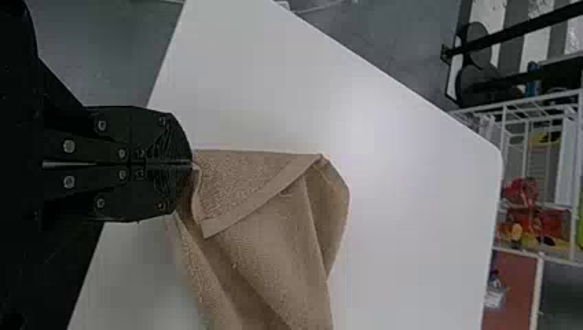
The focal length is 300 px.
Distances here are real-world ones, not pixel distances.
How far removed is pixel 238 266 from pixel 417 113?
13.47 inches

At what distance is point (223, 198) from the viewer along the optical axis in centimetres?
23.2

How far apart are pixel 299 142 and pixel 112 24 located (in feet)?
3.336

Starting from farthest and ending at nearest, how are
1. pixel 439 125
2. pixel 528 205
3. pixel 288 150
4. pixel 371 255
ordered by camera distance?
1. pixel 528 205
2. pixel 439 125
3. pixel 371 255
4. pixel 288 150

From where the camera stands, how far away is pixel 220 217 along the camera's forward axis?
22.8 cm

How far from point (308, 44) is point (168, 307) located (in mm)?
307

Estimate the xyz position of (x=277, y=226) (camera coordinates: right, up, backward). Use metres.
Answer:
(-0.013, -0.055, -0.263)

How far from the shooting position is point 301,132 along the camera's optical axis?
340 millimetres

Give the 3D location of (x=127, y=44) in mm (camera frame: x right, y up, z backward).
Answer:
(-572, 415, -1027)

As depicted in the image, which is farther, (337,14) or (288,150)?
(337,14)

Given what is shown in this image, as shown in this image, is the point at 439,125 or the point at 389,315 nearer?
the point at 389,315

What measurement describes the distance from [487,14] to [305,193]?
2.500 metres

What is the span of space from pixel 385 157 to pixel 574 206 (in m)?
1.268

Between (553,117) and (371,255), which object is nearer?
(371,255)

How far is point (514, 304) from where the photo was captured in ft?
7.362

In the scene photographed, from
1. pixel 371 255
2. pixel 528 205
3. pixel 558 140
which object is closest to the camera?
pixel 371 255

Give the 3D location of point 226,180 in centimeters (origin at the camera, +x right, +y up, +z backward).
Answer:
(-5.2, -1.4, -23.8)

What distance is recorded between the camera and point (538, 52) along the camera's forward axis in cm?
230.1

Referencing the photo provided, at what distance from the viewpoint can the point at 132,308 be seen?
24.8cm

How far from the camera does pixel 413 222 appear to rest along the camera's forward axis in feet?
1.422

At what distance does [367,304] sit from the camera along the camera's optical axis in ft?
1.278

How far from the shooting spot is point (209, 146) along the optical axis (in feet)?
0.940

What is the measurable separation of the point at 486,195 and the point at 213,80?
506mm
